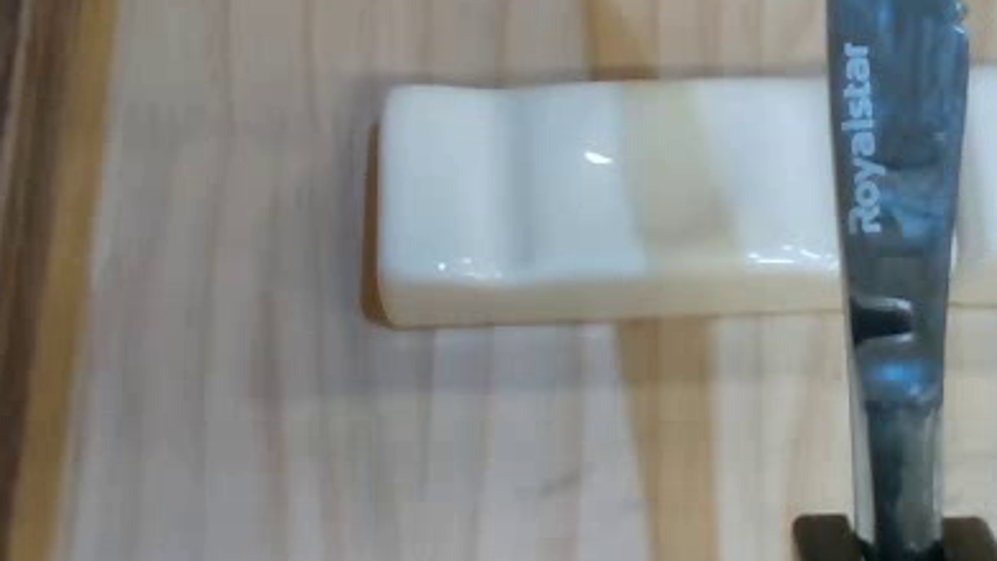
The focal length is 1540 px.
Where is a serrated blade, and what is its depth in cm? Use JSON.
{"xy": [898, 44], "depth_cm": 16.3}
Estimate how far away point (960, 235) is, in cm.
28.2
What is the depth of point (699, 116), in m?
0.287
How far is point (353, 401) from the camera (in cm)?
28.4
